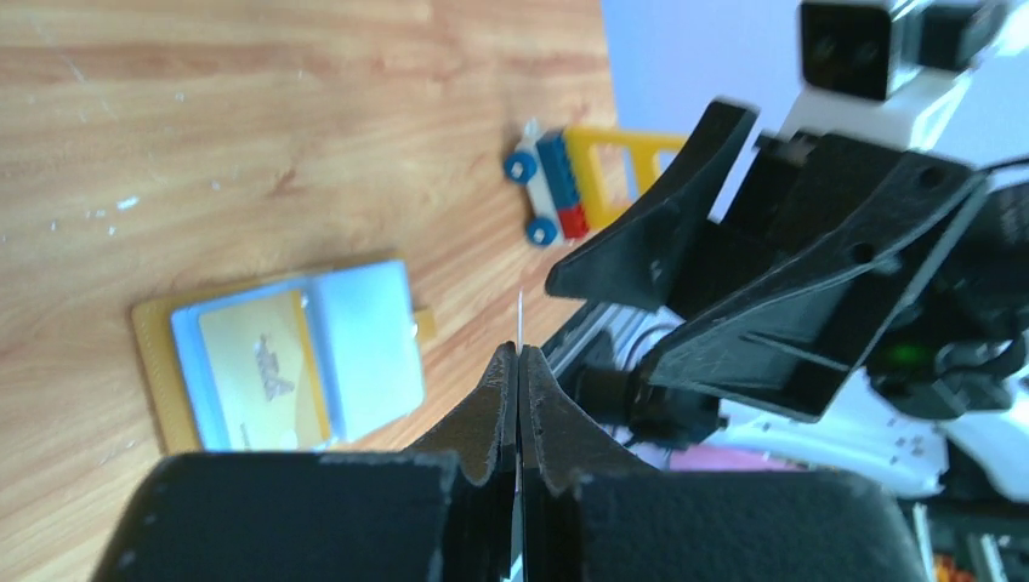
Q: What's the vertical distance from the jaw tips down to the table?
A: 171mm
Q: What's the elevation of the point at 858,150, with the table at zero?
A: 256mm
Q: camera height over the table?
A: 251mm
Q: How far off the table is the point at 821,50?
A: 244mm
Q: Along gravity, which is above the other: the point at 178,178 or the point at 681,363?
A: The point at 681,363
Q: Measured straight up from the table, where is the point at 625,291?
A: 167mm
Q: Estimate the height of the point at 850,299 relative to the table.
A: 253mm
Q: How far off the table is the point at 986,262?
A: 305mm
